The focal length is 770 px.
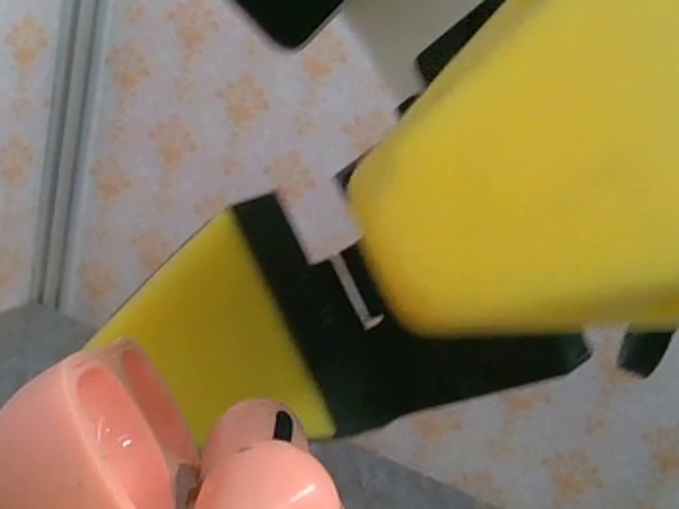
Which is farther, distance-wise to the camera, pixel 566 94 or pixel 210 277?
pixel 210 277

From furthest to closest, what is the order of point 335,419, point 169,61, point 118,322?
point 169,61 → point 335,419 → point 118,322

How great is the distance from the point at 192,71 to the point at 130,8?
98 millimetres

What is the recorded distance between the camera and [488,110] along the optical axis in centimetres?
6.7

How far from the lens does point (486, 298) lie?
0.223ft

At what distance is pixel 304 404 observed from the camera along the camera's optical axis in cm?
16.9

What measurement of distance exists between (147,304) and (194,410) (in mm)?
24

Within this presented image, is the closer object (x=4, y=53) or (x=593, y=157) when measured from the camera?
(x=593, y=157)

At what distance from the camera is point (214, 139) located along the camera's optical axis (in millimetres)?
814

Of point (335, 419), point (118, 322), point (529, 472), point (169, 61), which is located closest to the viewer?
point (118, 322)

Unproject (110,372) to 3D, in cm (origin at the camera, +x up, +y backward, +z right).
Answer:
(-1.2, -7.6, -2.3)

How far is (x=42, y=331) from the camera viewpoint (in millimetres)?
802

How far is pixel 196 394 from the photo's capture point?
0.155 meters

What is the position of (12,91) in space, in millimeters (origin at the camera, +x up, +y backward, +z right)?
(169, -783, -337)

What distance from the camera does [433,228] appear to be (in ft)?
0.225

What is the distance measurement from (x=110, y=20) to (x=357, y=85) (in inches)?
11.25

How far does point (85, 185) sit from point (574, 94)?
87.2cm

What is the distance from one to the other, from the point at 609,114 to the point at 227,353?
11.3 cm

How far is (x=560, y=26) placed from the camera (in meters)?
0.065

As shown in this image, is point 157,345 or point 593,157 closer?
point 593,157

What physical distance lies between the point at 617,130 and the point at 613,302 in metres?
0.014

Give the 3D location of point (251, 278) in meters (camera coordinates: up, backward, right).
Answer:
(-0.006, -0.173, -0.020)

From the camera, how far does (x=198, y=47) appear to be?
800 mm
